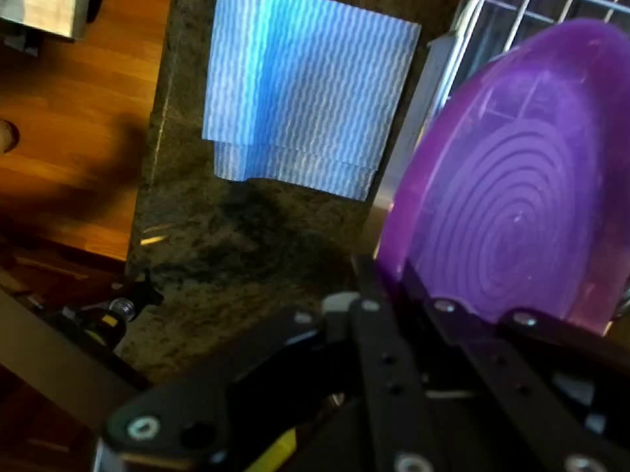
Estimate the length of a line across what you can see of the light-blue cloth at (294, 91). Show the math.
Actual size ≈ 16.5 cm
Edges: (208, 79), (395, 107)
Apparent size = √((395 - 208)² + (107 - 79)²) = 189 px
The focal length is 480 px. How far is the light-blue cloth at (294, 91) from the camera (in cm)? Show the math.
Distance from the camera = focal length × actual size / apparent size = 480 × 16.5 / 189 = 41.9 cm
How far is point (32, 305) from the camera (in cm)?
28.1
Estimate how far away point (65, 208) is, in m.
1.462
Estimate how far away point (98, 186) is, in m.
1.437
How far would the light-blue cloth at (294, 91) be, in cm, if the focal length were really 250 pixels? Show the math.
Distance from the camera = focal length × actual size / apparent size = 250 × 16.5 / 189 = 21.8 cm
